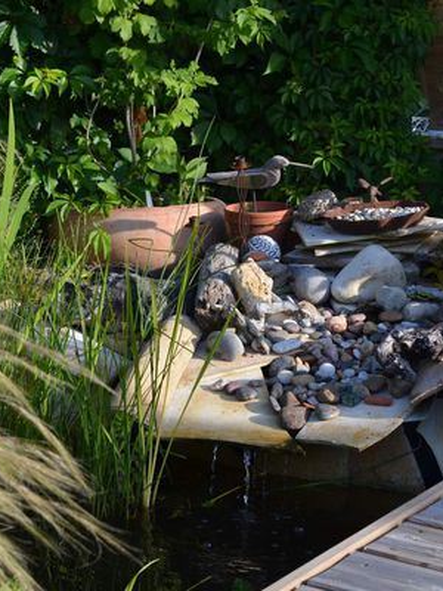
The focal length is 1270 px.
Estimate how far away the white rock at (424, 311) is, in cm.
456.2
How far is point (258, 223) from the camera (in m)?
5.31
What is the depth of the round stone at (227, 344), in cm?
437.9
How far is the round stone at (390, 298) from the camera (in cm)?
464.5
